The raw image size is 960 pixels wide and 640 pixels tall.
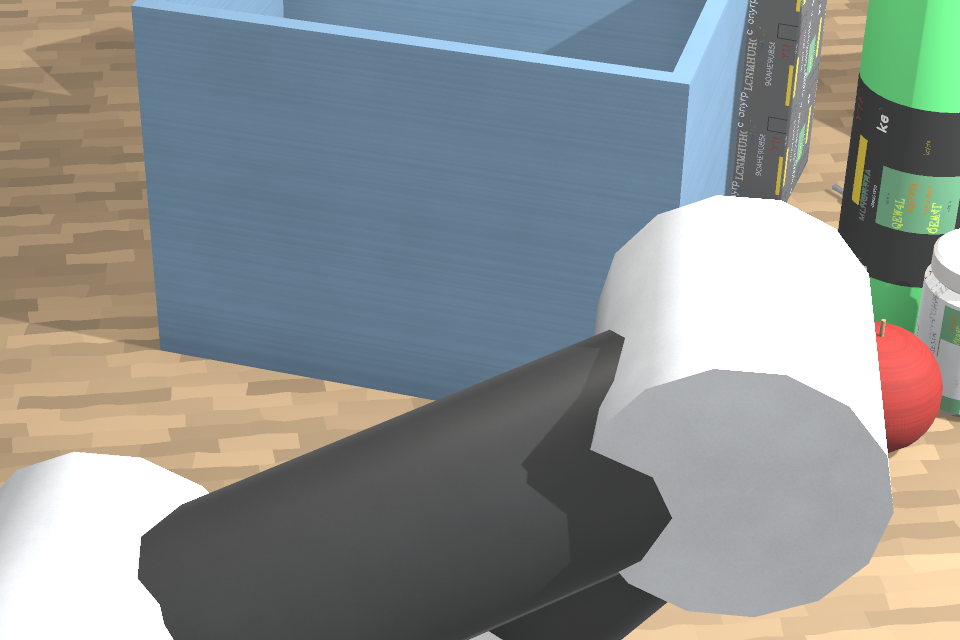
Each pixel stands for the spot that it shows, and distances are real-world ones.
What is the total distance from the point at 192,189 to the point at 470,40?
21.8cm

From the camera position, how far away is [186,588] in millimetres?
663

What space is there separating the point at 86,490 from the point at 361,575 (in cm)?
10.3

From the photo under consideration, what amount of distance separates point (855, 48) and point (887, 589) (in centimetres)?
63.8

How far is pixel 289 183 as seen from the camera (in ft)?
3.57

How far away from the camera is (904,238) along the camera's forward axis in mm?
1158

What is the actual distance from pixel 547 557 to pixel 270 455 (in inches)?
16.83

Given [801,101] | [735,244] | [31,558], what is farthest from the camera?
[801,101]

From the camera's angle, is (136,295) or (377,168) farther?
(136,295)

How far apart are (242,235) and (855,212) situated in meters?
0.36

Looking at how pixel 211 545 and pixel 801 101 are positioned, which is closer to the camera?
pixel 211 545

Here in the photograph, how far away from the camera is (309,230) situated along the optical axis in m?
1.10

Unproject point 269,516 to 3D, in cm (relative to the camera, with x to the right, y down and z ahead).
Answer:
(-7.1, 6.6, 67.6)

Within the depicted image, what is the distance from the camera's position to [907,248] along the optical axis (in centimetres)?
116.1

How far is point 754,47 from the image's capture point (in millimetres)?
1251

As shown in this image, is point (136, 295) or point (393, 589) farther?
point (136, 295)

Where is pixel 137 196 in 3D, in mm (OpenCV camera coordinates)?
(-228, -82, 1328)

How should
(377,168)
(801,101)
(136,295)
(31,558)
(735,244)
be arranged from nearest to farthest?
(31,558), (735,244), (377,168), (136,295), (801,101)

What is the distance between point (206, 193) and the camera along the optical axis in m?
1.11

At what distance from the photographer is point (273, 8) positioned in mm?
1234

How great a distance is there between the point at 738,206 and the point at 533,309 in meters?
0.34

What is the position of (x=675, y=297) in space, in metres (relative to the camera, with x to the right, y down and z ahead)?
(0.070, -0.008, 0.712)

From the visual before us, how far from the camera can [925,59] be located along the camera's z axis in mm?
1097
